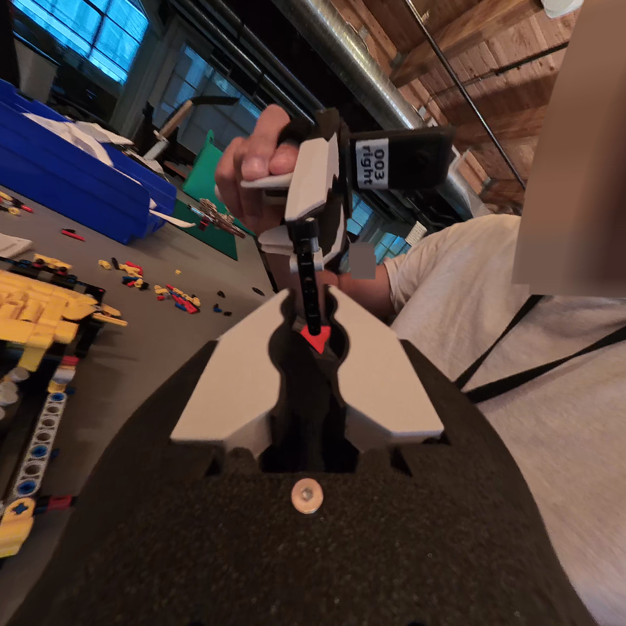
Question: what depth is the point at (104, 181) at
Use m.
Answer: Looks like 0.382m.

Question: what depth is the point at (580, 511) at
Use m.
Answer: About 0.198m.

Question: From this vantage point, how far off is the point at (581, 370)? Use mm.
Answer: It's about 241mm away.

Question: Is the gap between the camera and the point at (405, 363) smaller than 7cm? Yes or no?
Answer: No

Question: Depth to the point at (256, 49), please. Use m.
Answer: The camera is 4.312m from the point at (256, 49).

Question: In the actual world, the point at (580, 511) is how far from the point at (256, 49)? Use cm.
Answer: 618.9cm

